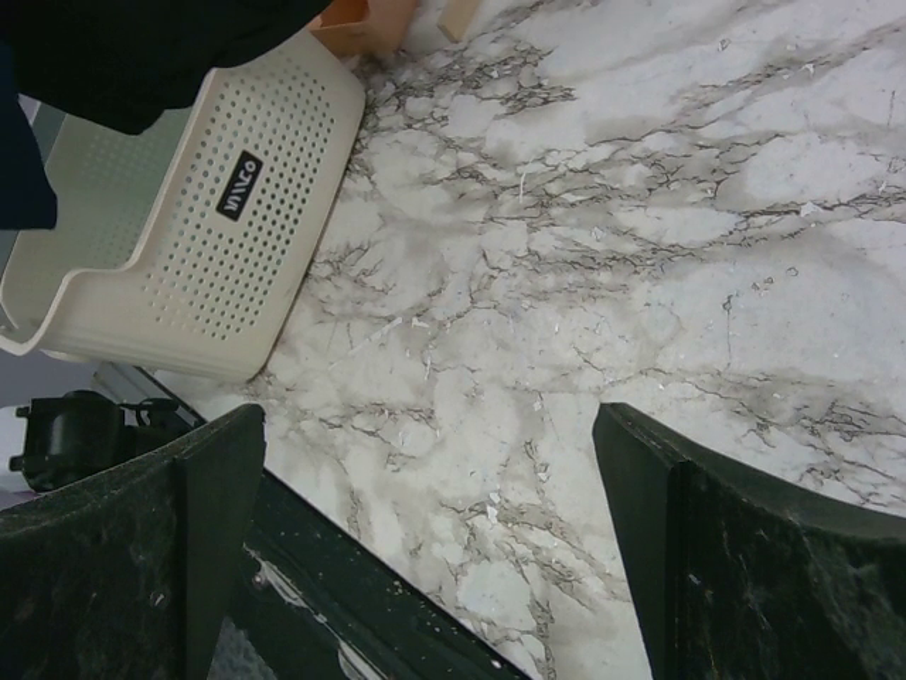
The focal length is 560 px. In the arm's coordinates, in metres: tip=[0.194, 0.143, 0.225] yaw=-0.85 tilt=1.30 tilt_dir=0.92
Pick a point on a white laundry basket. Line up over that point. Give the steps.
White laundry basket: at (171, 265)
Spot straight below the gripper: (662, 478)
Offset right in the picture ~ -0.322 m
Offset up in the picture ~ 0.179 m
Picture right, in the arm's axes = (cos(yaw), sin(yaw)) = (cos(-0.85), sin(-0.85)) = (0.660, -0.751)
Picture up, in the arm's axes = (-sin(yaw), cos(yaw)) = (0.751, 0.660)
Move = offset right * picture right + offset up * picture up = -0.322 * (0.660, -0.751) + 0.179 * (0.751, 0.660) = (-0.078, 0.360) m
Target = tip + move = (0.194, 0.143) + (-0.078, 0.360) = (0.116, 0.503) m
Distance to move = sqrt((-0.078)**2 + 0.360**2) = 0.368 m
Lined up before the move (within 0.02 m)? 0.368 >= 0.02, so no
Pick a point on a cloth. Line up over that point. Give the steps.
Cloth: at (115, 63)
Spot straight below the gripper: (662, 478)
Offset right in the picture ~ -0.277 m
Offset up in the picture ~ 0.290 m
Picture right, in the arm's axes = (cos(yaw), sin(yaw)) = (cos(-0.85), sin(-0.85)) = (0.660, -0.751)
Picture up, in the arm's axes = (-sin(yaw), cos(yaw)) = (0.751, 0.660)
Move = offset right * picture right + offset up * picture up = -0.277 * (0.660, -0.751) + 0.290 * (0.751, 0.660) = (0.035, 0.399) m
Target = tip + move = (0.194, 0.143) + (0.035, 0.399) = (0.229, 0.542) m
Distance to move = sqrt(0.035**2 + 0.399**2) = 0.401 m
Lined up before the move (within 0.02 m)? 0.401 >= 0.02, so no
